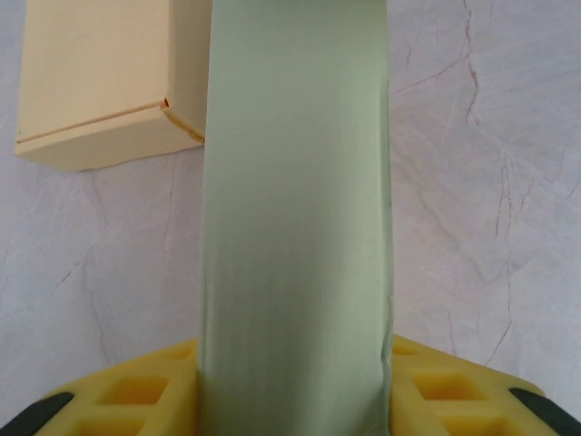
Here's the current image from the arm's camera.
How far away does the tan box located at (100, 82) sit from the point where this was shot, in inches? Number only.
7.1
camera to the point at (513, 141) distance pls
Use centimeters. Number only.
15.7
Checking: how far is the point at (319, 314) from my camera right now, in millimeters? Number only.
66
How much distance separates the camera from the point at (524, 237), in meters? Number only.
0.150
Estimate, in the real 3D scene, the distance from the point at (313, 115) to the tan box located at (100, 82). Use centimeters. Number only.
15.5
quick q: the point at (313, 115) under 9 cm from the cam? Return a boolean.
true
